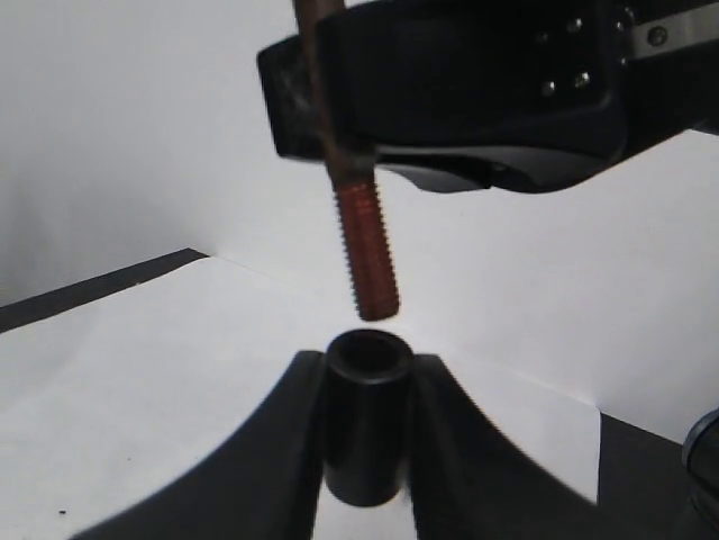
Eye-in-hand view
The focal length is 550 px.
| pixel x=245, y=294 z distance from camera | 79.9 cm |
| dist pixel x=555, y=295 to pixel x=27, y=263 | 93.8 cm |
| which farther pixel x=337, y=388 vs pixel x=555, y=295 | pixel x=555, y=295 |
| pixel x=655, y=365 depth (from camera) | 67.0 cm |
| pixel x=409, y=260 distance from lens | 76.0 cm |
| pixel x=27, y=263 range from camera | 105.0 cm |
